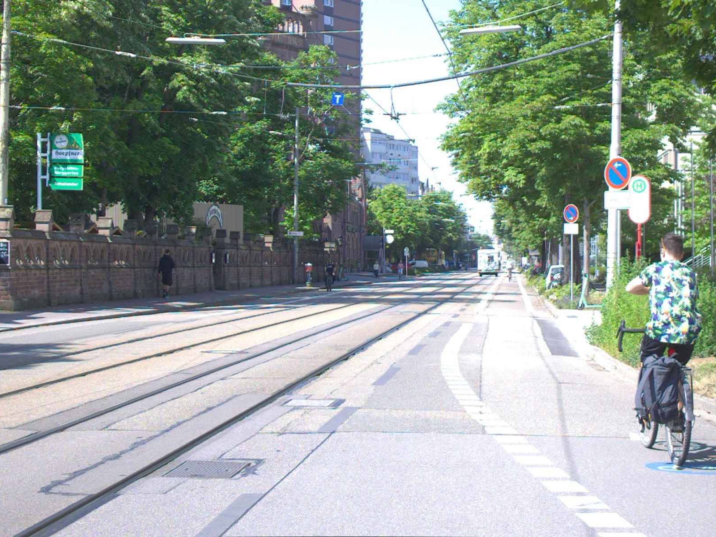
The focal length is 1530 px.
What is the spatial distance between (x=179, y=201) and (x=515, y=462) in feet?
195

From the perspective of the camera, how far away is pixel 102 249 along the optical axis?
165 feet

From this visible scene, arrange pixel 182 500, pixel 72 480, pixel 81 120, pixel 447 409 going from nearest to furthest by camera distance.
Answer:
1. pixel 182 500
2. pixel 72 480
3. pixel 447 409
4. pixel 81 120

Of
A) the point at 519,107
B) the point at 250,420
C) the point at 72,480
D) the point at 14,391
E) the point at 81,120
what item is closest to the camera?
the point at 72,480

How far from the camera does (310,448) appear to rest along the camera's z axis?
40.8ft

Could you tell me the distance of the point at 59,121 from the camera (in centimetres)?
4717

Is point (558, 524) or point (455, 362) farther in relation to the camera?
point (455, 362)

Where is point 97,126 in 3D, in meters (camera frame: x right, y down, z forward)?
(-8.27, -4.48, 48.62)

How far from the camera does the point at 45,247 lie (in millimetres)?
44340

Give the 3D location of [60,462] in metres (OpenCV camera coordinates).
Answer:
(-2.21, 1.44, 11.39)

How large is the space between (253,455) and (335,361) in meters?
10.6

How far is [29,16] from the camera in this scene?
152 feet

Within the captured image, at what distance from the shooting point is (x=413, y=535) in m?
8.35

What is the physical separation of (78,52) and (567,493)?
39.6 meters

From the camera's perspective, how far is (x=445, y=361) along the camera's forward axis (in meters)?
22.5

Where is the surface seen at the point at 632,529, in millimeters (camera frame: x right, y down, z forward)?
(1541, 1458, 8652)

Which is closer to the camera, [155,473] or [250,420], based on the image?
[155,473]

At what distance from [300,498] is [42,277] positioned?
3509cm

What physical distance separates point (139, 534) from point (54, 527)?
677mm

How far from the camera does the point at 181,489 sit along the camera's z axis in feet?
33.4

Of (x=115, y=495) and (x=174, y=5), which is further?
(x=174, y=5)

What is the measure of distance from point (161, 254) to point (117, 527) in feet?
164

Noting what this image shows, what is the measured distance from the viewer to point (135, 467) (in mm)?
11343
